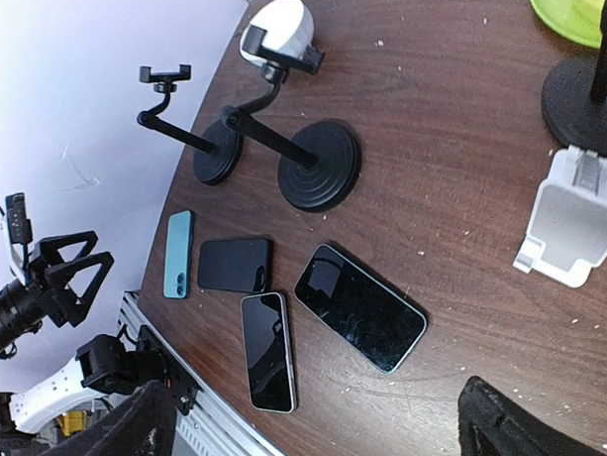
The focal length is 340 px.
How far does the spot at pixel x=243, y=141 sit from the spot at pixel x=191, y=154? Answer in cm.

14.3 cm

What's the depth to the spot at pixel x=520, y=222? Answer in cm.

25.6 cm

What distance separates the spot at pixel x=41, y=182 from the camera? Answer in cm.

47.2 cm

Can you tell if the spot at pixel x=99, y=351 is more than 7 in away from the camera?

yes

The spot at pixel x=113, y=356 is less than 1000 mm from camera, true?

yes

